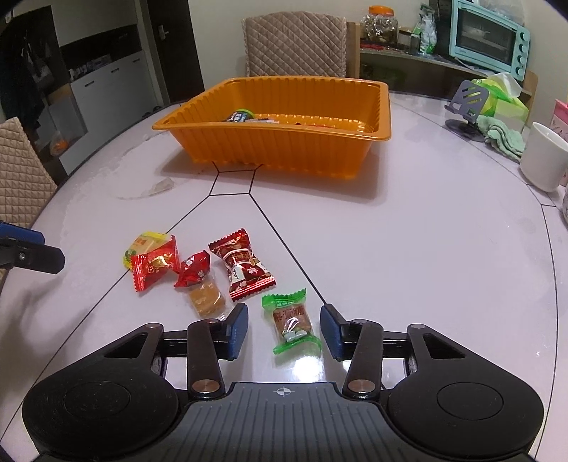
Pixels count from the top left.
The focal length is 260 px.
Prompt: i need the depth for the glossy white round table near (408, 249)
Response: 0.210 m

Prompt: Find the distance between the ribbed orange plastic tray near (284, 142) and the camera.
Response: 0.257 m

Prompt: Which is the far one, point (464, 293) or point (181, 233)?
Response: point (181, 233)

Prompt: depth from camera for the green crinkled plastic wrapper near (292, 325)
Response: 0.157 m

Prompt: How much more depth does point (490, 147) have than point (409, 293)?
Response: 0.147 m

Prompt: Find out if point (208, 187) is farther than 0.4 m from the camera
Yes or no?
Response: no

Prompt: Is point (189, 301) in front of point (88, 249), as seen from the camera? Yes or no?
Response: yes

